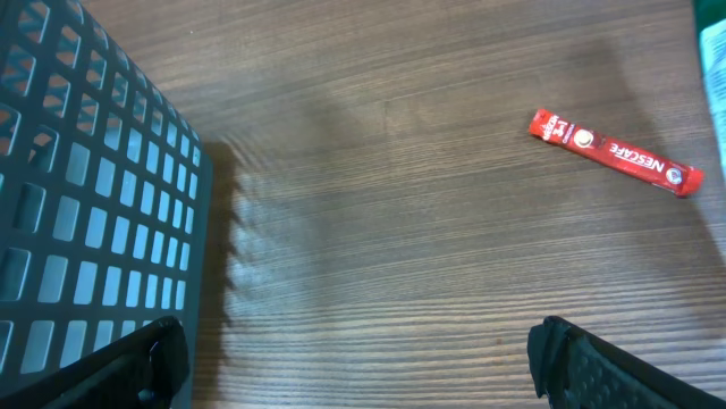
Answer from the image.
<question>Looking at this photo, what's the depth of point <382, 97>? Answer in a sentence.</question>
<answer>The camera depth at point <382, 97> is 426 millimetres.</answer>
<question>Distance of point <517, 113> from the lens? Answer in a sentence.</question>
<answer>Looking through the camera, point <517, 113> is about 390 millimetres away.</answer>
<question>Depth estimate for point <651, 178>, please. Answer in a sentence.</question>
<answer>From the lens, point <651, 178> is about 339 millimetres away.</answer>
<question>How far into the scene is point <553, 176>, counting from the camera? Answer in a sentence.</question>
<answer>The camera is separated from point <553, 176> by 364 millimetres.</answer>
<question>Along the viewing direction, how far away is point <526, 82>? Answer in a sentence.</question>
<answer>Point <526, 82> is at a depth of 399 millimetres.</answer>
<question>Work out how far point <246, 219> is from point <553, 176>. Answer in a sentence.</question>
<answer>The vector from point <246, 219> to point <553, 176> has a length of 324 millimetres.</answer>
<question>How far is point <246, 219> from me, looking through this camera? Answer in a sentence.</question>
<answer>Point <246, 219> lies at roughly 409 millimetres from the camera.</answer>
